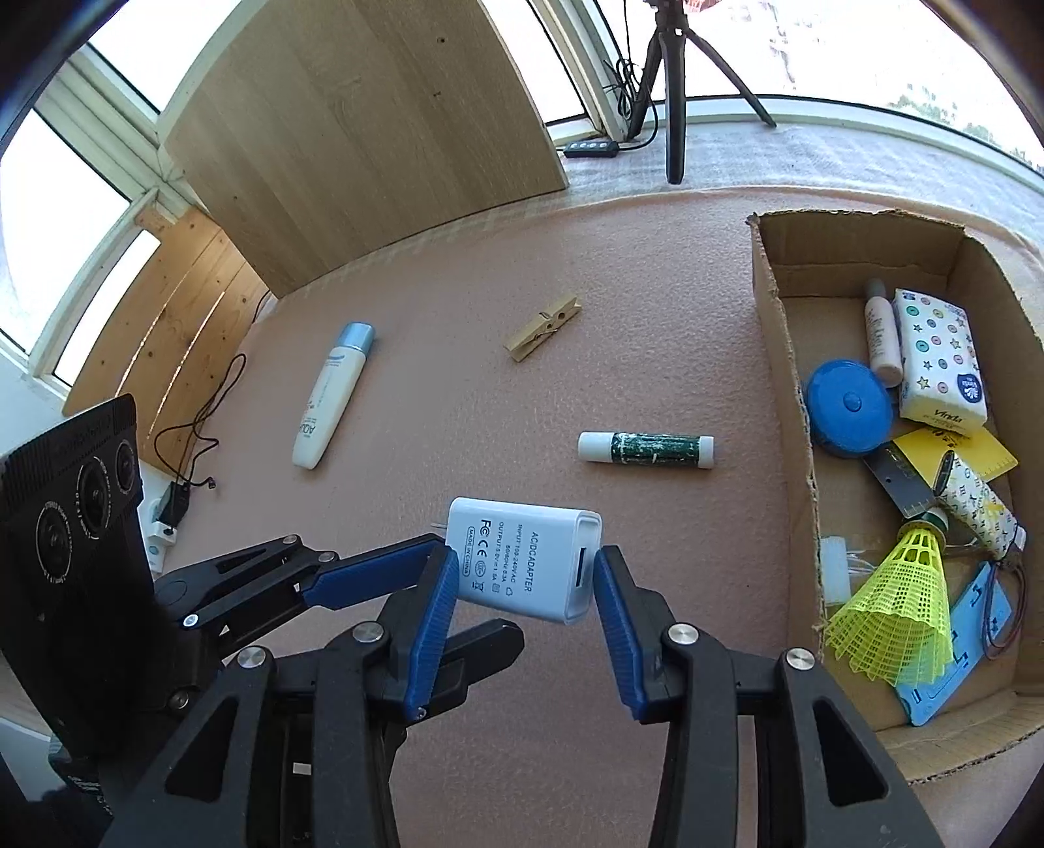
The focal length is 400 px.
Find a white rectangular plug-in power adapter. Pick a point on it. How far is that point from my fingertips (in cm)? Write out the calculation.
Where the fingertips would meet: at (527, 563), depth ≈ 12.9 cm
White rectangular plug-in power adapter: at (522, 561), depth ≈ 11.5 cm
Ahead = object depth - fingertip depth = 11.5 - 12.9 = -1.4 cm
Right of the fingertips ≈ -0.1 cm
Down from the fingertips ≈ -0.4 cm
Distance = √(ahead² + right² + down²) = √((-1.4)² + (-0.1)² + (-0.4)²) = 1.5 cm
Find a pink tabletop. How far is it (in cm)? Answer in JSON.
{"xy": [457, 327], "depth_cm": 31.6}
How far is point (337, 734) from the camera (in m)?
0.049
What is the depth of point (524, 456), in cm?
23.8
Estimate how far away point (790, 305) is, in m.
0.193
